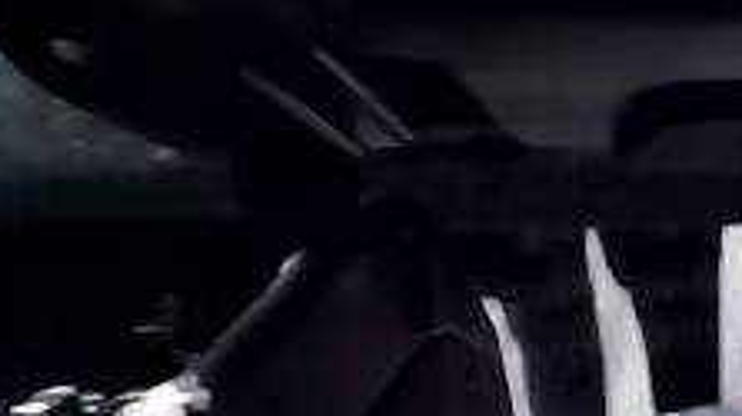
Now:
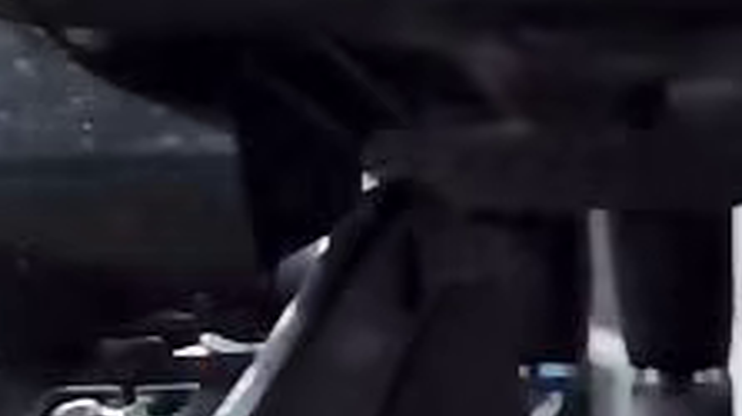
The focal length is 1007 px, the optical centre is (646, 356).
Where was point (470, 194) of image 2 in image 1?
on the gripper
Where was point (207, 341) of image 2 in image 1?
moved
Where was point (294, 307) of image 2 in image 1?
moved
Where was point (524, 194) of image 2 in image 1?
on the gripper
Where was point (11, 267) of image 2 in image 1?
on the gripper
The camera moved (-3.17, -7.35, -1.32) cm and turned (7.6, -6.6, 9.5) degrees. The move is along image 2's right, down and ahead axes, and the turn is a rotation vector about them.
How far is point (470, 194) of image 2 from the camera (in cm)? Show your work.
In image 1: it moves with the camera, so can't triangulate
Depth by eye ≈ 6.8 cm
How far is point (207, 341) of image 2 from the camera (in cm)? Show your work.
In image 1: it moved, so can't triangulate
Depth by eye ≈ 5.8 cm
